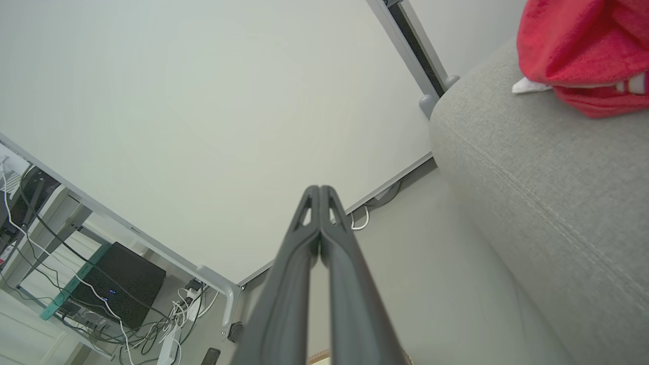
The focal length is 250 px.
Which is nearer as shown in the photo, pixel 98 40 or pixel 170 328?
pixel 98 40

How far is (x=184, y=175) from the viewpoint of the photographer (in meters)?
0.74

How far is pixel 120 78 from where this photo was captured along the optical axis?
59.7 centimetres

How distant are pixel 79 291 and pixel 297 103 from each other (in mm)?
1807

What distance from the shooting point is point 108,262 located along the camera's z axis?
5.741ft

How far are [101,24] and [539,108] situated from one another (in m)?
0.83

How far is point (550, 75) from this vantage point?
7.38 inches

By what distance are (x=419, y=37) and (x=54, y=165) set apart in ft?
3.53

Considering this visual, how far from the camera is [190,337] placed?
1.13 m

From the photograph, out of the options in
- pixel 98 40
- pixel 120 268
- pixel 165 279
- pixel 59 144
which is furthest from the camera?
pixel 165 279

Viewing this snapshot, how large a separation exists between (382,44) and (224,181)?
0.58 m

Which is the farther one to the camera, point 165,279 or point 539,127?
point 165,279

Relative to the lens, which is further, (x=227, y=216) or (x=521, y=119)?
(x=227, y=216)

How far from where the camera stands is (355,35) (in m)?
0.59

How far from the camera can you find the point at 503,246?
292mm

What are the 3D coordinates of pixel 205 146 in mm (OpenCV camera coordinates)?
(-338, -102, 703)

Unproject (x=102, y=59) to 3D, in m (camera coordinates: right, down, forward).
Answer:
(-0.532, -0.297, 0.571)

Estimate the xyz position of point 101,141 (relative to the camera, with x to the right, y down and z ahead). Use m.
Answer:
(-0.619, -0.115, 0.671)

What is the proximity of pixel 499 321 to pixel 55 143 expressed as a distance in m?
1.16

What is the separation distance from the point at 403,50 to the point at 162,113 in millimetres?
642

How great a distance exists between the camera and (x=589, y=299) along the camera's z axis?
167 millimetres

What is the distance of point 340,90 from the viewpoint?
2.144ft

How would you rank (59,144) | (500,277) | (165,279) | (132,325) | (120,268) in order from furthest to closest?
1. (165,279)
2. (120,268)
3. (132,325)
4. (59,144)
5. (500,277)
